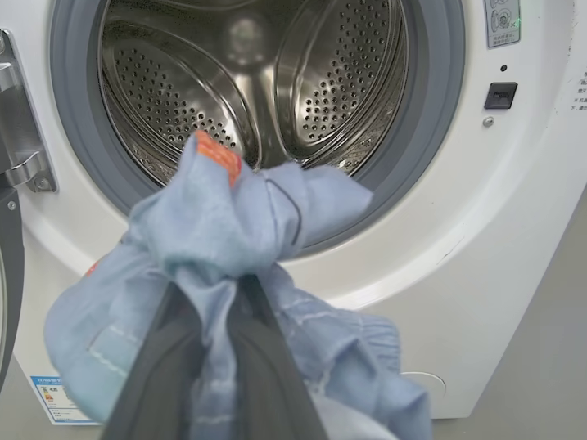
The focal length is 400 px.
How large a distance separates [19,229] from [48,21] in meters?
0.159

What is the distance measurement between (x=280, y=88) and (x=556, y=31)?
0.385 metres

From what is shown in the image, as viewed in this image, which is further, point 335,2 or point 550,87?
point 335,2

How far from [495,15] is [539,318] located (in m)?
0.626

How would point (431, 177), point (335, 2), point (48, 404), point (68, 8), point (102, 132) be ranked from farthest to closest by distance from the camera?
point (335, 2), point (48, 404), point (431, 177), point (102, 132), point (68, 8)

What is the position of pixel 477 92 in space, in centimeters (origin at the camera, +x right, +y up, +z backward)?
(14.4, 10.1, -33.9)

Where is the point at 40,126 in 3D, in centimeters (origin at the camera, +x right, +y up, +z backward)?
(-20.1, 7.4, -29.2)

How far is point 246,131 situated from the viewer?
25.80 inches

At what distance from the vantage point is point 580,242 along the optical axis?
976 mm

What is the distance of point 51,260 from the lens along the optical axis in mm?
348

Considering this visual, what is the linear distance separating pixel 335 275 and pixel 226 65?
0.368 m

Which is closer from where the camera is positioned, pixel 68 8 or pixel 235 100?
pixel 68 8

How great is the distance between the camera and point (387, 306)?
0.439m

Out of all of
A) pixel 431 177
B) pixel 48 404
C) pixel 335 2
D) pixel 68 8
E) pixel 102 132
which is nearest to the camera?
pixel 68 8

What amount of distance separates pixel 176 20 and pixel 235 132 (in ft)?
0.633

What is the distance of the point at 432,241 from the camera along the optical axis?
0.413 m

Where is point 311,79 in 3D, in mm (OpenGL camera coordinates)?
(28, 216, -628)

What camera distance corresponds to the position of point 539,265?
430 mm

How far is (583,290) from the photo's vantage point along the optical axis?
0.841m

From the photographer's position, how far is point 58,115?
29.1cm

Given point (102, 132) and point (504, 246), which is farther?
point (504, 246)

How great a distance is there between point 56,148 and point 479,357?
0.498 m

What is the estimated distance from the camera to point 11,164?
276 mm
